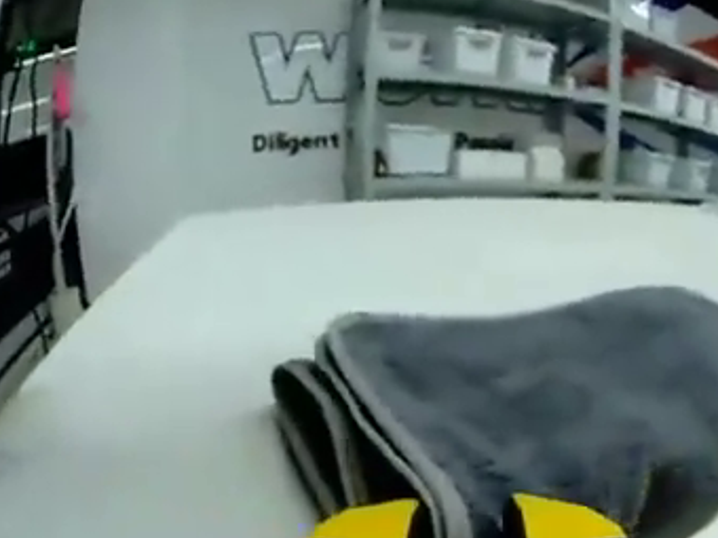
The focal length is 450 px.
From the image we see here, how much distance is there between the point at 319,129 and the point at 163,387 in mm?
2578

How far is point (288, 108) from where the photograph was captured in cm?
259.8

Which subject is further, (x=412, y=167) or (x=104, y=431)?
(x=412, y=167)

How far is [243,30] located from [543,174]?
209.1cm

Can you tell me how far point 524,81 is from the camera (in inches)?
85.36

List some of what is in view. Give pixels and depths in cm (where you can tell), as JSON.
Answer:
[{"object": "white table", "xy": [153, 450], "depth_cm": 21.0}, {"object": "grey towel", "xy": [598, 397]}]

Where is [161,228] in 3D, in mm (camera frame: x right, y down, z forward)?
(-1197, -251, 2507)

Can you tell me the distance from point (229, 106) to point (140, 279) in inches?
89.19

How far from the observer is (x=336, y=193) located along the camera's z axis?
9.157ft

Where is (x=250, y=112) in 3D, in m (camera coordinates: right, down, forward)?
(-0.685, -0.931, 2.545)

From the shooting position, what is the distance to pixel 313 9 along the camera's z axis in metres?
2.456

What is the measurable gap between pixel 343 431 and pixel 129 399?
181mm

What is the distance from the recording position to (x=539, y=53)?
2.140 m

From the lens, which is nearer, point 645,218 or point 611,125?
point 645,218

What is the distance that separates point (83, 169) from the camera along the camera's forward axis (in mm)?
2231

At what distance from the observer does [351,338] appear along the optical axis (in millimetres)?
229

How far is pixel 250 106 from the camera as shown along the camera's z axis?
2.539 m

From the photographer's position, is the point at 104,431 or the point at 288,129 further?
the point at 288,129
